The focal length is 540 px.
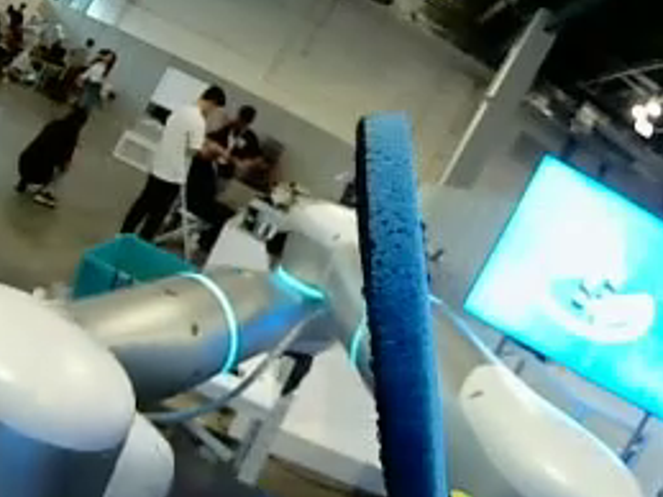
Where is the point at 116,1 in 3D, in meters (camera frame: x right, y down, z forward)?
(-3.799, -4.143, 8.017)

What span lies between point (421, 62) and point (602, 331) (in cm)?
686.5

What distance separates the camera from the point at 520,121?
739.9 centimetres

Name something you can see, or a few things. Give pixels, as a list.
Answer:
- insole (403, 429)

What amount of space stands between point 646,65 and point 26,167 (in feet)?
22.914

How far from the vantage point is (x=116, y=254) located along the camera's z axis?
1.746m

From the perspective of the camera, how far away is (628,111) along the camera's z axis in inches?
271.45

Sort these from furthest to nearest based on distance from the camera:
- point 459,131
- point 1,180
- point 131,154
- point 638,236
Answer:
point 459,131 > point 131,154 > point 1,180 > point 638,236

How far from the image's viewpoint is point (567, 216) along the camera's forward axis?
176.2 cm

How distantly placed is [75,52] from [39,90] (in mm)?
848

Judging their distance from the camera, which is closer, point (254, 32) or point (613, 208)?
point (613, 208)

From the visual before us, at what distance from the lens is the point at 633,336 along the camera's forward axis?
1686 mm

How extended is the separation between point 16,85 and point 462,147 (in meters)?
7.352

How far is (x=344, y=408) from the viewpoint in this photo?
328.6 centimetres

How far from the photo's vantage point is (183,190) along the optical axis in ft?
14.209

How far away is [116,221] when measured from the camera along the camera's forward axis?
499.0cm

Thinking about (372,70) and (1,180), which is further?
(372,70)

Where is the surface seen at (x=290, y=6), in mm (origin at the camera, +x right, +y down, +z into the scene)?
(-770, -3778, 7929)
